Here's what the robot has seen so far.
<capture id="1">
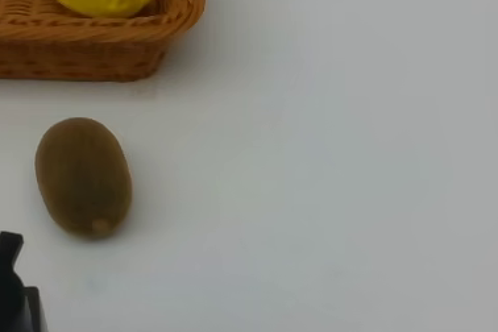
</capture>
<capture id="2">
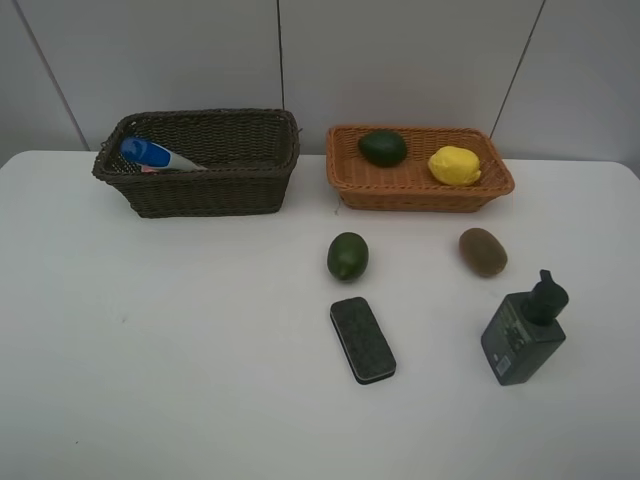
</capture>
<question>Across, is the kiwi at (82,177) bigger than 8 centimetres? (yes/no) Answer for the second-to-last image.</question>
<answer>No</answer>
